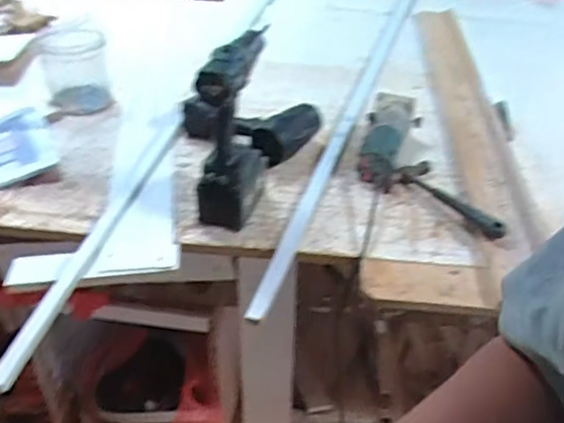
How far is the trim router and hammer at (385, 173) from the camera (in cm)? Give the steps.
Edge pixels: (358, 163), (505, 228)
Actual span across the view ≈ 28.9 cm
Apparent span = √((505 − 358)² + (228 − 163)²) = 161 px
Focal length ≈ 580 px
Depth = focal length × actual span ÷ apparent span = 580 × 28.9 ÷ 161 = 104.1 cm
